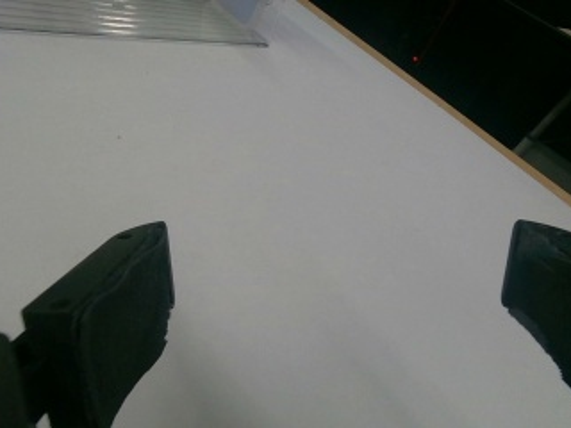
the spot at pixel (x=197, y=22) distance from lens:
35.0 cm
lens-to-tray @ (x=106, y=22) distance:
29.0 cm
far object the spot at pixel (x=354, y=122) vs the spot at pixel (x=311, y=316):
the spot at pixel (x=354, y=122)
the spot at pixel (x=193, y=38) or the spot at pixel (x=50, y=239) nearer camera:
the spot at pixel (x=50, y=239)
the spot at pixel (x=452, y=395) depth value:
16.9 cm
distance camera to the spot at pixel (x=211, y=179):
21.3 cm
